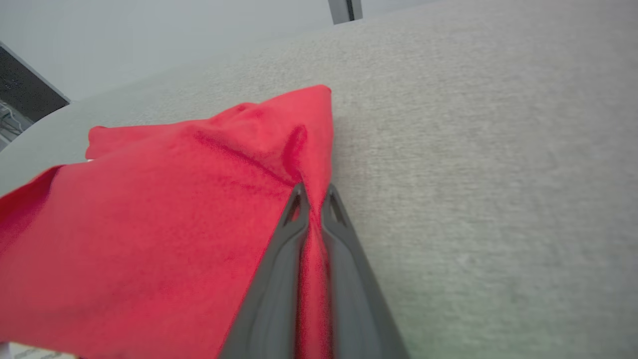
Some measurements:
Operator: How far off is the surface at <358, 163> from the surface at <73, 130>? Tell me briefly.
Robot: It comes to 0.378 m.
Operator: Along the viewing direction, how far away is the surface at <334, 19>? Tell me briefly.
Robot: Estimated at 0.522 m.
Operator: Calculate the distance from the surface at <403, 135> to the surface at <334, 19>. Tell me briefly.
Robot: It's about 0.504 m.
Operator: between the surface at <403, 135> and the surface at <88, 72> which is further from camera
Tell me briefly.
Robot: The surface at <88, 72> lies farther out.
